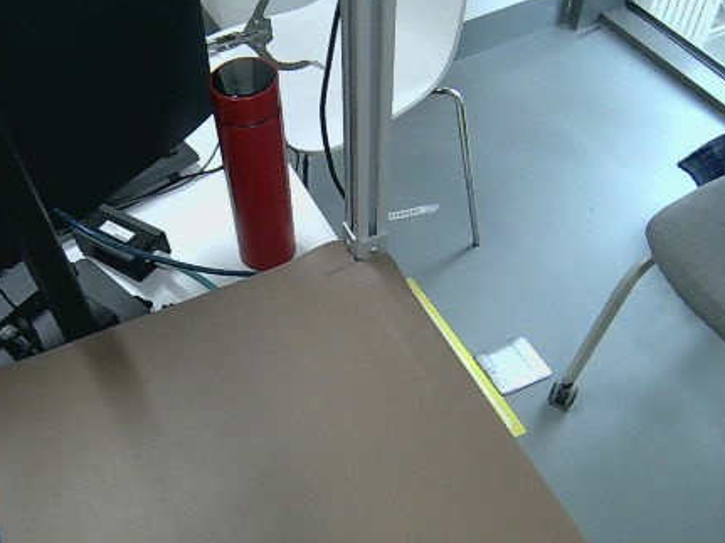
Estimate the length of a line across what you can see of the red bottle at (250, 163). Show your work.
True size ≈ 5.6 cm
Edge pixels: (225, 166), (284, 160)
Size in pixels = √((284 - 225)² + (166 - 160)²) = 59 px
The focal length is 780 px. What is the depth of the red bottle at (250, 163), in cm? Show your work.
Distance = focal length × true size / size in pixels = 780 × 5.6 / 59 = 74.0 cm
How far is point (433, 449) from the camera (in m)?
0.60
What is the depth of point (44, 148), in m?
0.67
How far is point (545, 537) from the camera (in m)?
0.55
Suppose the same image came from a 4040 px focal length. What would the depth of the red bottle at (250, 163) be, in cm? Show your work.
Distance = focal length × true size / size in pixels = 4040 × 5.6 / 59 = 383.5 cm
